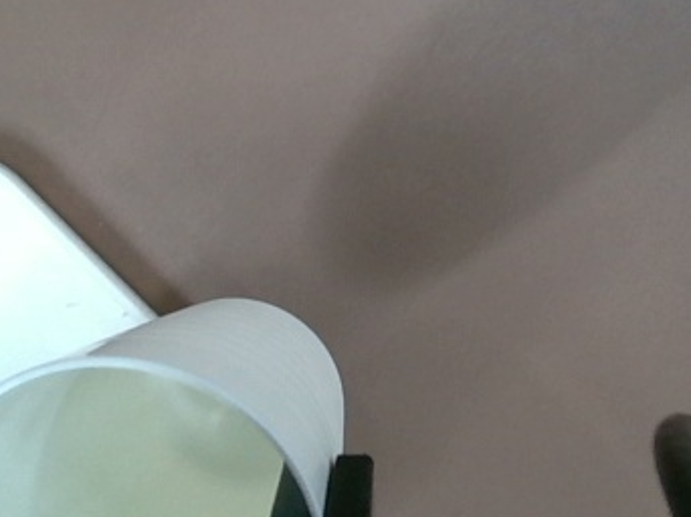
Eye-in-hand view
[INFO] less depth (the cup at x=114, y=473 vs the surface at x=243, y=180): The cup at x=114, y=473
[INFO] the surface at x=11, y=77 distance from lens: 0.280 m
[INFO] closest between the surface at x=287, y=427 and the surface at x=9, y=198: The surface at x=287, y=427
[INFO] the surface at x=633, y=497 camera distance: 0.310 m
